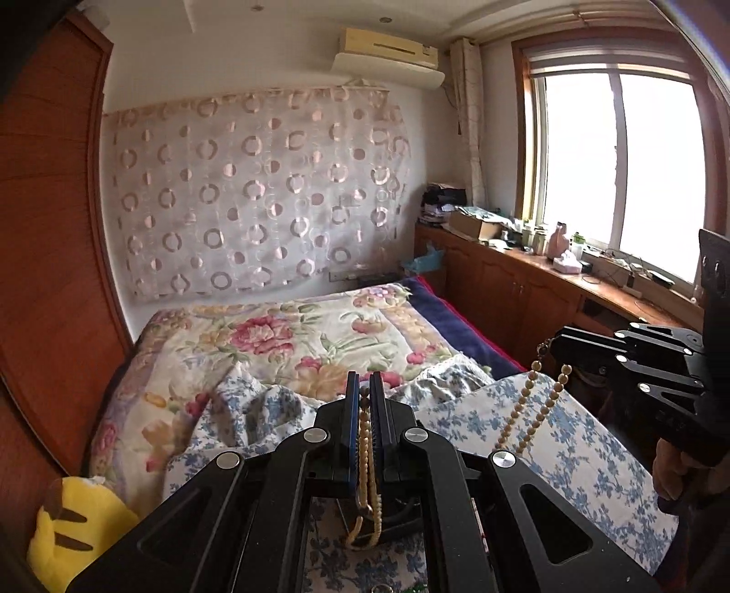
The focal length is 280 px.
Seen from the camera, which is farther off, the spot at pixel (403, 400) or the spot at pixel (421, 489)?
The spot at pixel (403, 400).
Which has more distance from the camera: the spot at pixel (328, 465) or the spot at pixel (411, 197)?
The spot at pixel (411, 197).
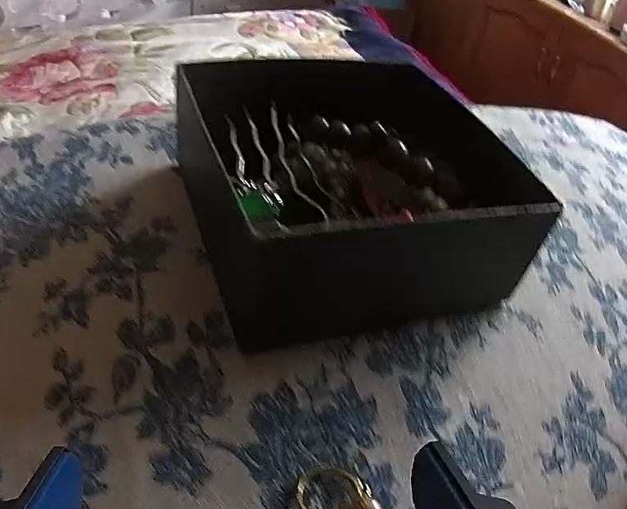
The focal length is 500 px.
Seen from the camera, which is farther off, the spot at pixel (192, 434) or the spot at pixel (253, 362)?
The spot at pixel (253, 362).
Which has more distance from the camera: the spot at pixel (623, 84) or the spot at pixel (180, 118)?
The spot at pixel (623, 84).
